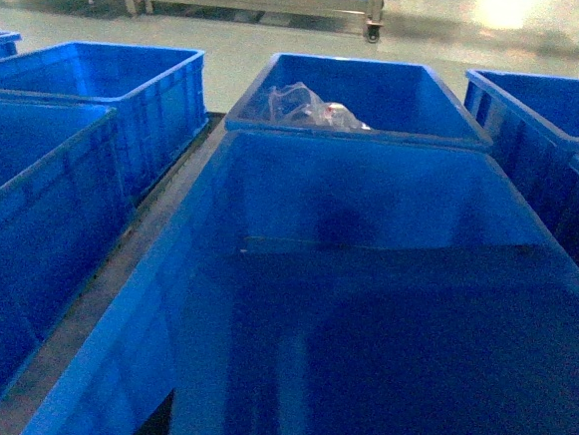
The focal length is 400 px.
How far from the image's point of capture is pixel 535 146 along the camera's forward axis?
0.572 meters

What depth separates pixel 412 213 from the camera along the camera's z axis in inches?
20.80

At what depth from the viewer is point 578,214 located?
469 mm

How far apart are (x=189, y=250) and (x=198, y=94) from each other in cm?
66.7

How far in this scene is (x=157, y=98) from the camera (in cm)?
71.6

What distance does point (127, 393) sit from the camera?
9.42 inches

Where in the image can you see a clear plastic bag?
(305, 108)

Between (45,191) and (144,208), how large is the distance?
0.229 meters

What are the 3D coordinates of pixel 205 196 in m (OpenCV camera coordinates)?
(-0.077, -0.020, 0.378)

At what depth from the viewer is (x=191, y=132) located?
0.898 metres

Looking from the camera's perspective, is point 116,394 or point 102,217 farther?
point 102,217

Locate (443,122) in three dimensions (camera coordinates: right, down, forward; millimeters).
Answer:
(265, -164, 684)

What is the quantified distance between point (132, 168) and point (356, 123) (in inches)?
17.01

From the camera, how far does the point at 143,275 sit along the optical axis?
268mm

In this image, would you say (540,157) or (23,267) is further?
(540,157)

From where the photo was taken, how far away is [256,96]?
0.654 meters

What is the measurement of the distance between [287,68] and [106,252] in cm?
59.2

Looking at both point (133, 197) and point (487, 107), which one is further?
point (487, 107)
